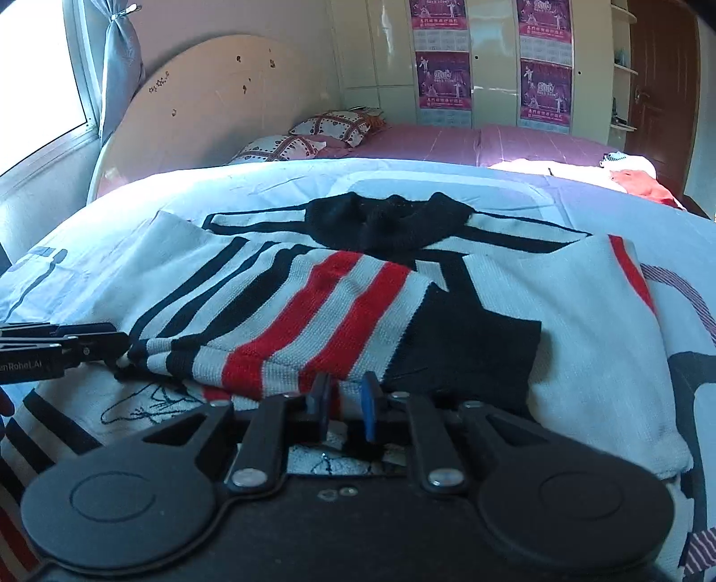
Which is the more distant of the pink bedspread located at 492,143 and the spot at 513,329?
Answer:
The pink bedspread located at 492,143.
Let me know the depth of the spot at 273,30. I need it in cm.
Answer:
Approximately 137.6cm.
From the viewpoint of this shot, is the spot at 435,195 under 40cm away?
Answer:
Yes.
In the actual world, the pink bedspread located at 492,143 is how far from the spot at 491,236? I need it in cm.
Answer:
Approximately 136.3cm.
please estimate depth for the spot at 336,148
I need it in cm.
Answer:
Approximately 141.5cm.
